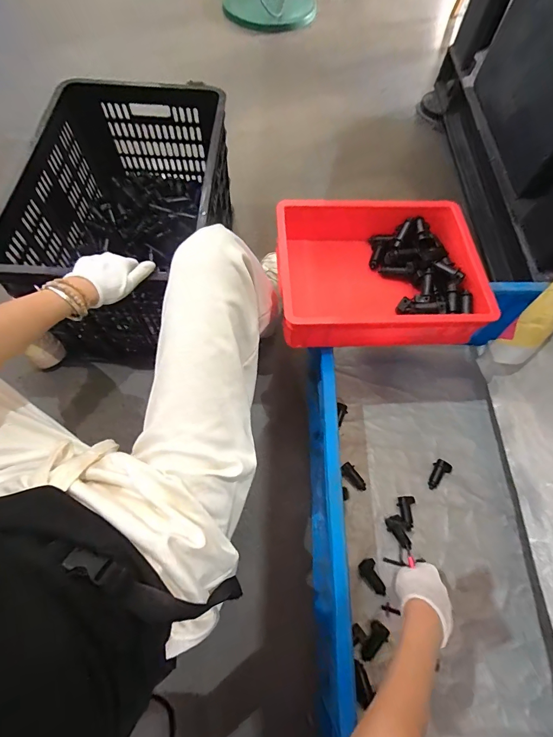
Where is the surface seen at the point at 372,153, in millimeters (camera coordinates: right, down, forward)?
(332, -748, 1258)

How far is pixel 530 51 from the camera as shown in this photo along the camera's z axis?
0.913 m

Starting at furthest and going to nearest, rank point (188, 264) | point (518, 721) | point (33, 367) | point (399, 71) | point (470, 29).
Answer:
point (399, 71) → point (470, 29) → point (33, 367) → point (518, 721) → point (188, 264)

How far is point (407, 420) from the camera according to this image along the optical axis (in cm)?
79.3

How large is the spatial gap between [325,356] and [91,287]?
14.97 inches

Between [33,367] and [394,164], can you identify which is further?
[394,164]

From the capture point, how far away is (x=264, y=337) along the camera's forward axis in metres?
0.882

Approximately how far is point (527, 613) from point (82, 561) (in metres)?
0.754

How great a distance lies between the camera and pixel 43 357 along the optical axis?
78.5 centimetres

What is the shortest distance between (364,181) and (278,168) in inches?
11.82

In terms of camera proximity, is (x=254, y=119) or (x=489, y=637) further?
(x=254, y=119)

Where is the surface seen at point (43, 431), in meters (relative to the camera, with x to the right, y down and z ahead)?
(-0.308, 0.083, 0.478)

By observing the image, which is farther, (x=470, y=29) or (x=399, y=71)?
(x=399, y=71)

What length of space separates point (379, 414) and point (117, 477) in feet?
1.860

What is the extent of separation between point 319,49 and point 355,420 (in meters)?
1.415

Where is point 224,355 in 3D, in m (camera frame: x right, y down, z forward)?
(-0.064, -0.016, 0.447)

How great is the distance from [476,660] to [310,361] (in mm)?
615

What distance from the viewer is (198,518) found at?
42.1cm

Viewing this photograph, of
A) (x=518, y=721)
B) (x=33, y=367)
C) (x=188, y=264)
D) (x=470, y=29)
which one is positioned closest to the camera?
(x=188, y=264)

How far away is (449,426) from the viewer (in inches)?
31.31

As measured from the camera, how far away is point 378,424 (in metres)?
0.789

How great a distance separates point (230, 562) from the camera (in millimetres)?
444

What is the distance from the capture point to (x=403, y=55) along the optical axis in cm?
141.3
